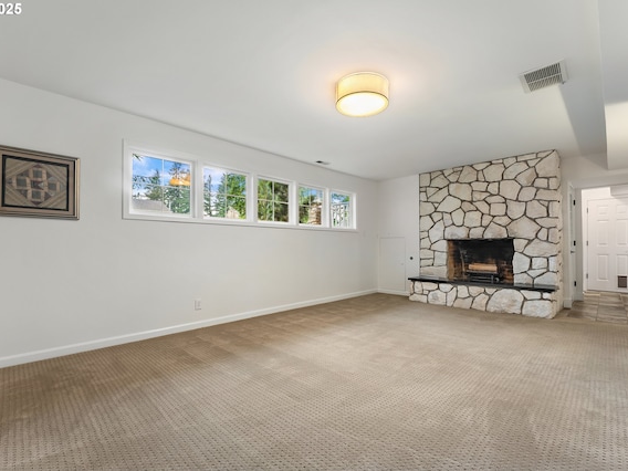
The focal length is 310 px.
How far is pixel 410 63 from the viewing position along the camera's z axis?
8.77 feet

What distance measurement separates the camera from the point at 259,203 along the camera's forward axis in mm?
5285

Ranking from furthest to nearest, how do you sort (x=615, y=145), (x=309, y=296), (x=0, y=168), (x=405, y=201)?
(x=405, y=201) > (x=309, y=296) > (x=615, y=145) > (x=0, y=168)

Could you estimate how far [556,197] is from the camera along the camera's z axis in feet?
16.7

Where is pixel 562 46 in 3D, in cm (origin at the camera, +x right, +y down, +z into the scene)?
(199, -151, 239)

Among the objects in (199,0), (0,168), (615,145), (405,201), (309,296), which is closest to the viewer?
(199,0)

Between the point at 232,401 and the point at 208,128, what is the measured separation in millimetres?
3463

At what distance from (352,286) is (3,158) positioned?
579 centimetres

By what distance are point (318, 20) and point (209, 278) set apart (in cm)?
353

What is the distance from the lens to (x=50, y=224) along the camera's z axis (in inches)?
131

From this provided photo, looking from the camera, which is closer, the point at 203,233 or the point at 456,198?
the point at 203,233

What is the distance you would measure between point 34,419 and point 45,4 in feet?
9.07

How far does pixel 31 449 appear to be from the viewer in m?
1.79

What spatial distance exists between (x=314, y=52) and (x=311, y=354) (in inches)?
113

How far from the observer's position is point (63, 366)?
3.04 metres

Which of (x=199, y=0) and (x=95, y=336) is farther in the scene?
(x=95, y=336)

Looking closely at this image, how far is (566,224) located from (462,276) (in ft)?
6.74

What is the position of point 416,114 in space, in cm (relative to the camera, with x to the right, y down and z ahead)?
(126, -148, 372)

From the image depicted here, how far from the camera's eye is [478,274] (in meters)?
6.14

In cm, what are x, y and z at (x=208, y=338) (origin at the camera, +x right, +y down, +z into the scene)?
(-130, 128, 386)

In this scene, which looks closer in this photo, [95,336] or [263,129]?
[95,336]

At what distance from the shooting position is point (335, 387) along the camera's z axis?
2472mm

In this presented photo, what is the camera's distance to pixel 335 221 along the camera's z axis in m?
6.78
